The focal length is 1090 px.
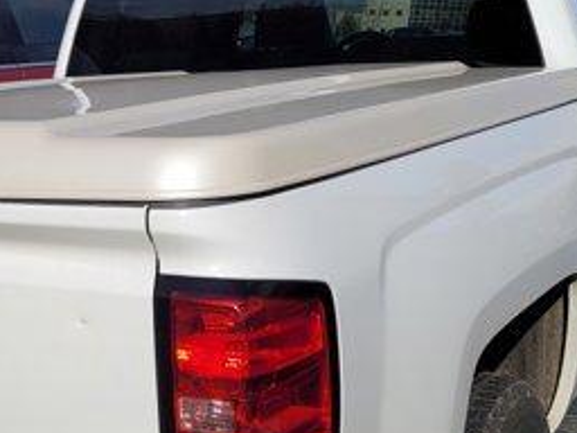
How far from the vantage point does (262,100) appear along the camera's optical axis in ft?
7.97

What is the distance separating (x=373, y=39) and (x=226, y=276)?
2.21 m

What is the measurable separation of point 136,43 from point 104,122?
7.07 feet

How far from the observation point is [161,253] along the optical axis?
5.40 feet

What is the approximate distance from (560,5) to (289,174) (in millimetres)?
1892

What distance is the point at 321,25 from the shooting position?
3.75 metres

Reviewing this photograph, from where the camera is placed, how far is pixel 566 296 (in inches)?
122

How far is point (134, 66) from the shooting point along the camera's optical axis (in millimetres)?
4099

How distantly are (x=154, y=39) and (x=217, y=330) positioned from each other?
263 centimetres

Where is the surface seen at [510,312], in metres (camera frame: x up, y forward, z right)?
(-0.21, 2.46, 0.48)

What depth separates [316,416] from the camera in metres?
1.74

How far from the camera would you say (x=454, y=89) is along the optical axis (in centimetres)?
250

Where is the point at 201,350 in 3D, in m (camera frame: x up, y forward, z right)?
(-0.20, 1.64, -0.13)

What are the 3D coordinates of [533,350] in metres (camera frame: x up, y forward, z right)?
(-0.37, 3.05, 0.65)

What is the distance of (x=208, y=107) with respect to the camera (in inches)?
92.1

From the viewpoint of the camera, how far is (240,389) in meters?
1.64
